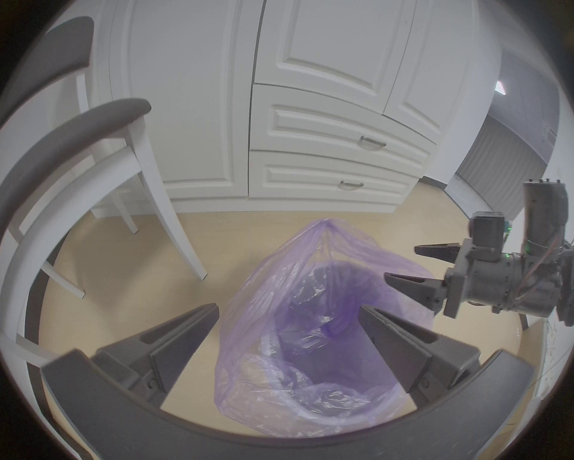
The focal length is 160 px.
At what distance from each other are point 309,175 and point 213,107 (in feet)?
1.196

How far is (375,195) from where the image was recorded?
65.1 cm

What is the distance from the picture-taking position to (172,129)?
0.318 meters

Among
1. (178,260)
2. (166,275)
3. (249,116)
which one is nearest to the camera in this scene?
(249,116)

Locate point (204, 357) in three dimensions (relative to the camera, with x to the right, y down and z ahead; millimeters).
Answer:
(-201, 309, 281)

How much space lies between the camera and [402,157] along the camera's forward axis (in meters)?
0.496

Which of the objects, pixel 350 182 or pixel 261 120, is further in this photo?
pixel 350 182

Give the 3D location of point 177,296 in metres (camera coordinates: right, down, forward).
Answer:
(-0.312, 0.190, 0.363)

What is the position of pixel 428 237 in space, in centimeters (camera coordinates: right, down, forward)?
(85.7, 4.5, 73.0)

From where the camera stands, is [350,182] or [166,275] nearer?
[166,275]

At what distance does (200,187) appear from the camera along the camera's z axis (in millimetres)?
481

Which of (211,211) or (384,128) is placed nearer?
(384,128)

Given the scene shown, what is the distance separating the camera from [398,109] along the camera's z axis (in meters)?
0.355

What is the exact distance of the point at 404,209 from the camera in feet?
2.846

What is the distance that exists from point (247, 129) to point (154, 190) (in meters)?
0.301

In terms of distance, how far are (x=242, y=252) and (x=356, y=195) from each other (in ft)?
1.707

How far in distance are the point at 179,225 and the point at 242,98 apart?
13.32 inches

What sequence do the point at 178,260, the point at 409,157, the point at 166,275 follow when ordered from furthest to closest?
1. the point at 409,157
2. the point at 178,260
3. the point at 166,275

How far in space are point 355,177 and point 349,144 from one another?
0.484ft

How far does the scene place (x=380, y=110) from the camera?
14.24 inches

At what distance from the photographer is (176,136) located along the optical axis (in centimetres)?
33.6

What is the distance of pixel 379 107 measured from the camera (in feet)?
1.159

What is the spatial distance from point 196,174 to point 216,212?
0.186 m
